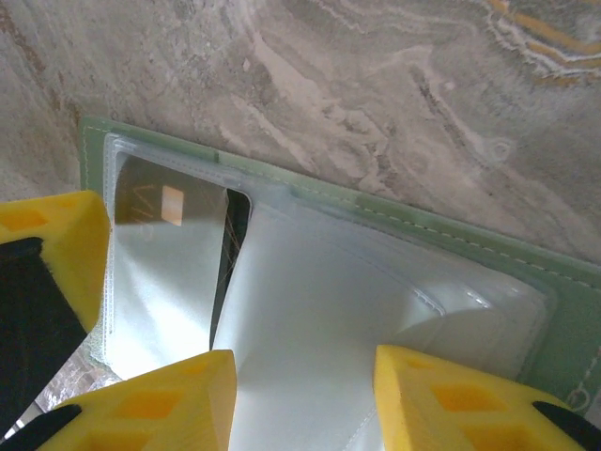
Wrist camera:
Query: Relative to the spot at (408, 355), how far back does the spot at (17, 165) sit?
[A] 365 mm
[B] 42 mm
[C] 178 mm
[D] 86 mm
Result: D
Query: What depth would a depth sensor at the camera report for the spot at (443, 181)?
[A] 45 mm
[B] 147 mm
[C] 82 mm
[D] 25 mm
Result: C
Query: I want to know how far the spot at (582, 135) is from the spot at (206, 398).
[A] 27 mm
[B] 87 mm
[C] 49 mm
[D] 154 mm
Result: B
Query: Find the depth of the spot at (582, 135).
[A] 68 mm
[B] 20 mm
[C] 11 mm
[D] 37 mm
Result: A
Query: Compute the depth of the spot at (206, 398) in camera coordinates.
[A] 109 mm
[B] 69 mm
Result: B
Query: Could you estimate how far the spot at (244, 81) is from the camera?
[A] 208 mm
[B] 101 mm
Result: B
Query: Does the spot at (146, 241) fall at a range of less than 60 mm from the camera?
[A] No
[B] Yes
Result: A
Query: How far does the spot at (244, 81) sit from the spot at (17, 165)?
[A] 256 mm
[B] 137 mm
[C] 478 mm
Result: B
